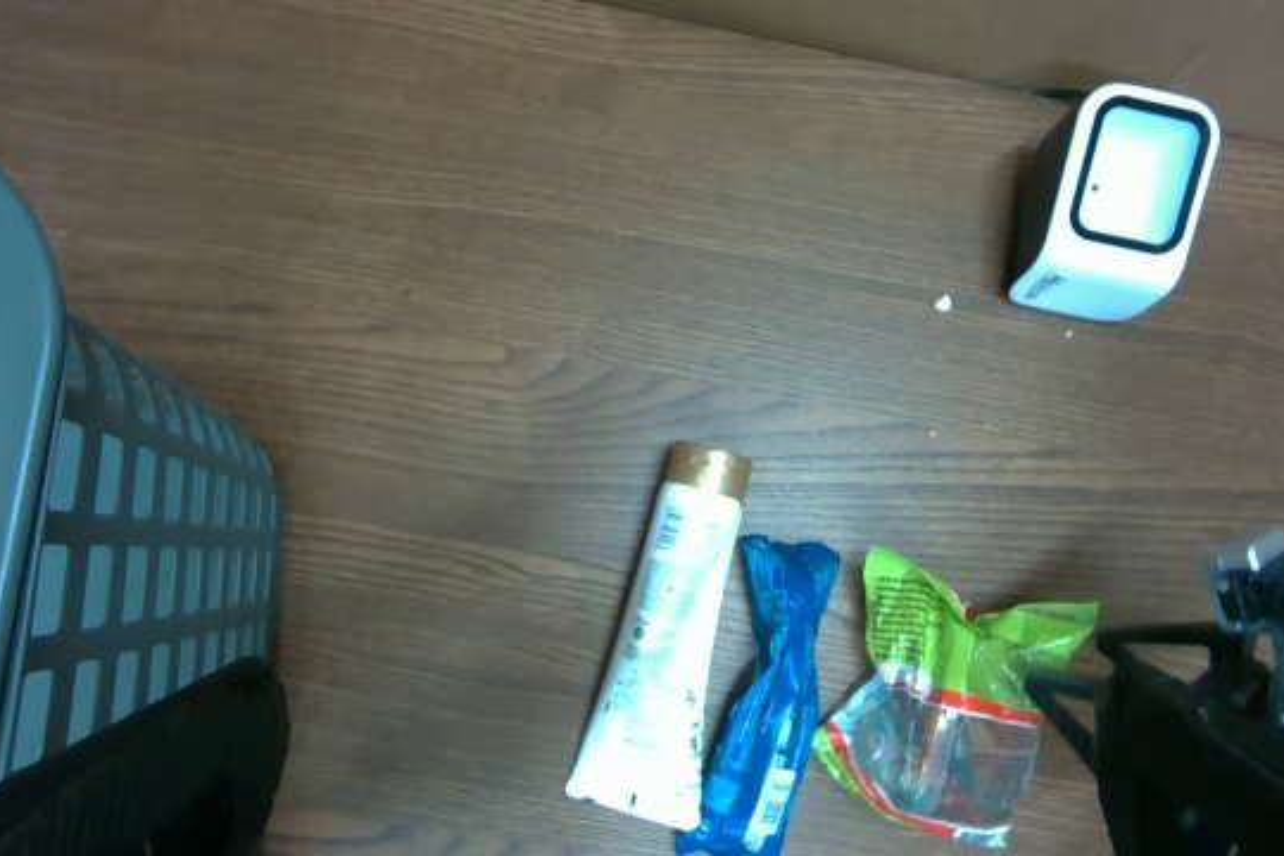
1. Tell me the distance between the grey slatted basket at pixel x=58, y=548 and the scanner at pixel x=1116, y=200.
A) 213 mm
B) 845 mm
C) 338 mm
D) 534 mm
D
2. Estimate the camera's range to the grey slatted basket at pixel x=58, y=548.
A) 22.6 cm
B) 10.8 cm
A
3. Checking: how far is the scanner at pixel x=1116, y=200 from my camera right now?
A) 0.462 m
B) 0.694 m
A
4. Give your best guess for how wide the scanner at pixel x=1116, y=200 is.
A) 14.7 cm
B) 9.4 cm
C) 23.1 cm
B
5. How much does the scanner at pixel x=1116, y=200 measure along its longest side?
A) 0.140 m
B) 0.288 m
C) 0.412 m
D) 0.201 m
A
